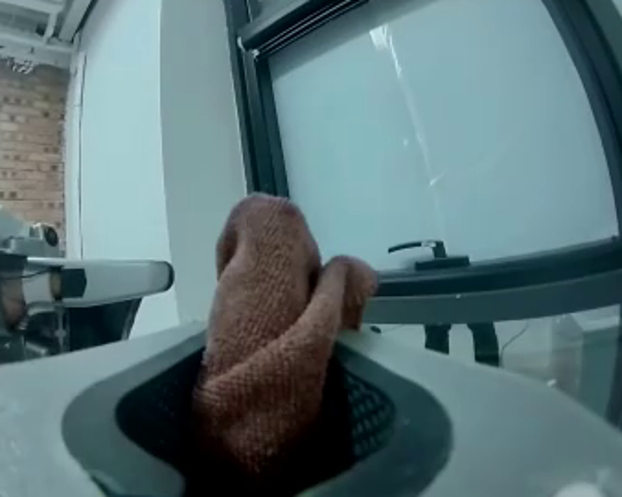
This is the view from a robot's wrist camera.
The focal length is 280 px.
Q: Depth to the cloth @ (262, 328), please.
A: 8 cm
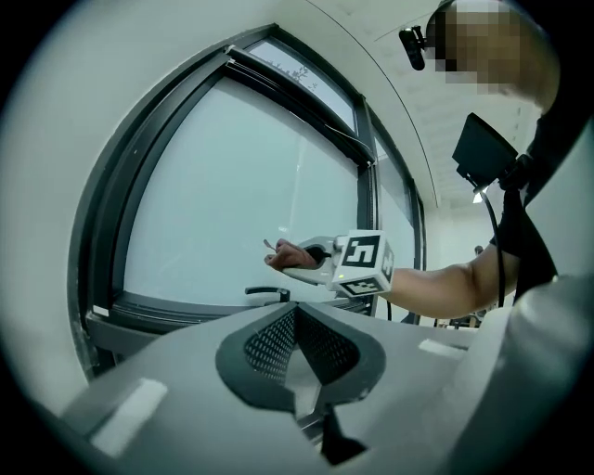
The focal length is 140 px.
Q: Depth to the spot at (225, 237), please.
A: 33 cm
